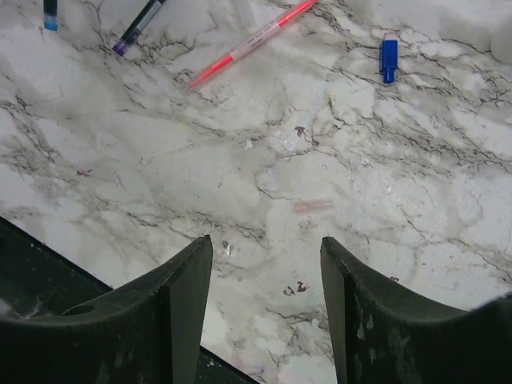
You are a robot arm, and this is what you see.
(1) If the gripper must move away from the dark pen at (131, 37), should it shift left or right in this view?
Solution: right
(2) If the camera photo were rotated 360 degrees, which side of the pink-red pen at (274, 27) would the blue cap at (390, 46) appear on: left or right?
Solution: right
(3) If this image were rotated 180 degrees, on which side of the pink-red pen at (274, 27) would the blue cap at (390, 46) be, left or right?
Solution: left
